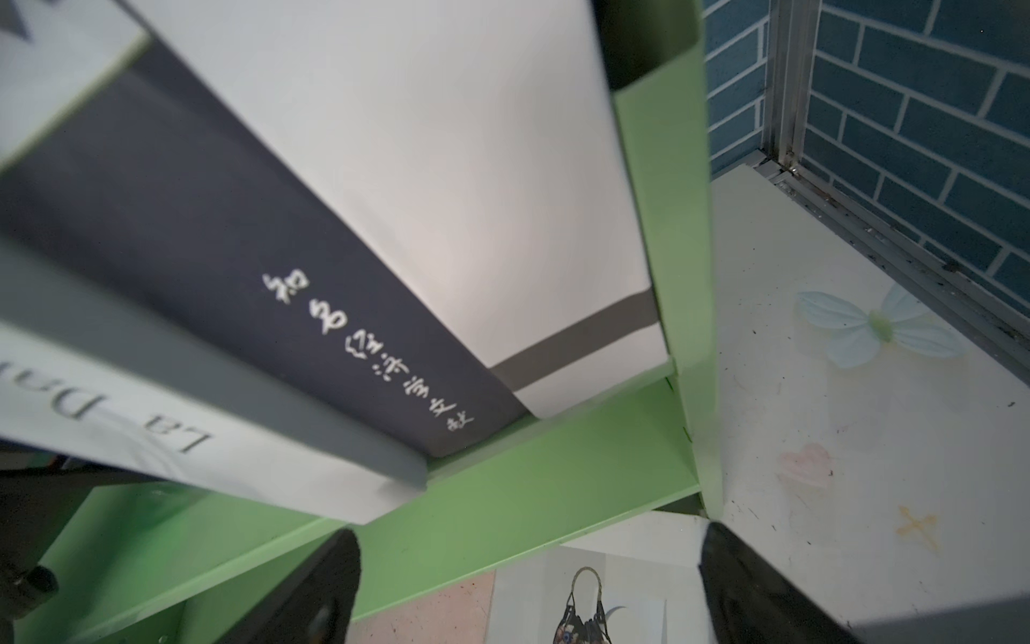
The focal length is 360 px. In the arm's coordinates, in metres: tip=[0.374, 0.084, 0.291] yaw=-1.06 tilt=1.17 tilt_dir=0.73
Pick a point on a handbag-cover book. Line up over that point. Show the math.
Handbag-cover book: pixel (584, 591)
Where the gripper would land: (672, 596)
Offset right in the image ≈ -0.066 m
Offset up in the image ≈ 0.006 m
Image right, in the arm's axes = (cos(yaw), sin(yaw)) = (cos(-1.06), sin(-1.06)) = (0.489, -0.872)
Image up, in the arm's axes = (-sin(yaw), cos(yaw)) = (0.872, 0.489)
Move = offset right × image right + offset up × image up = -0.066 × (0.489, -0.872) + 0.006 × (0.872, 0.489) = (-0.027, 0.060) m
Goal = tip + move = (0.374, 0.084) + (-0.027, 0.060) = (0.347, 0.144) m
Length of the move = √((-0.027)² + 0.060²) = 0.066 m
Lined up already (within 0.02 m)? 0.066 ≥ 0.02, so no
